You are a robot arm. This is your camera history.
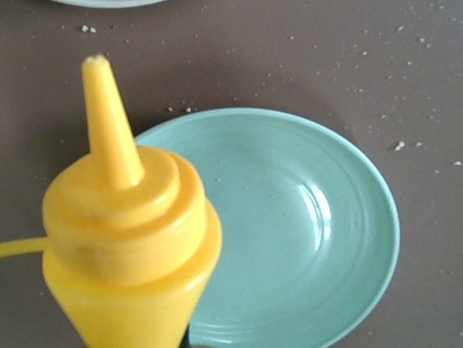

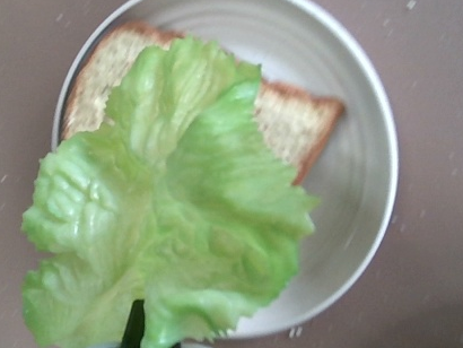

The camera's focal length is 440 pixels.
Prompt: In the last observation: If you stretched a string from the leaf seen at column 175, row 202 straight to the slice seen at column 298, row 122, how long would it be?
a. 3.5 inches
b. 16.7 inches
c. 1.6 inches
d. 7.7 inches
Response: a. 3.5 inches

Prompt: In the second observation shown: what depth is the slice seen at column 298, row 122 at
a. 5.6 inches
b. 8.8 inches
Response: b. 8.8 inches

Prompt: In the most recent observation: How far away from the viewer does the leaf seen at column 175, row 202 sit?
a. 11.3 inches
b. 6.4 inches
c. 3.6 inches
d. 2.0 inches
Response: b. 6.4 inches

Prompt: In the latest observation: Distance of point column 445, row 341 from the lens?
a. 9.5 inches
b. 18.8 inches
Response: a. 9.5 inches

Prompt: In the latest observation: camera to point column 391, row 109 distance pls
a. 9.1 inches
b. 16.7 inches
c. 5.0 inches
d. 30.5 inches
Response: a. 9.1 inches

